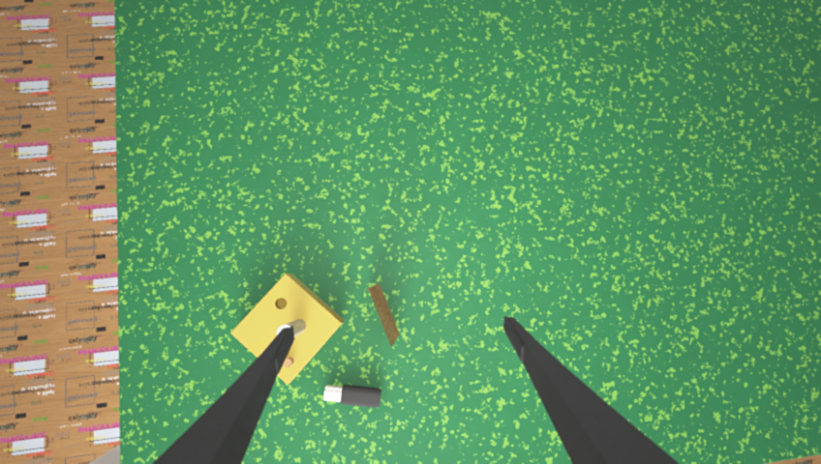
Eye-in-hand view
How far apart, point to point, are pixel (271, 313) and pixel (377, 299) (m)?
0.092

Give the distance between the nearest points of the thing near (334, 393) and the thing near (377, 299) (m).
0.045

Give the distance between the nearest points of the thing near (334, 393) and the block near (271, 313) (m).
0.026

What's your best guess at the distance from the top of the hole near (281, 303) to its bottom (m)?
0.008

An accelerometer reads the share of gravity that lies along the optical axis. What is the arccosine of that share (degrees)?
9

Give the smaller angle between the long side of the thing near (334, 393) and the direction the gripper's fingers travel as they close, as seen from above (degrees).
9

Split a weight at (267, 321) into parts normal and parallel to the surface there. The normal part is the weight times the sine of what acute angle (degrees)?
90

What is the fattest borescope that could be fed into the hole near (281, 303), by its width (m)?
0.010

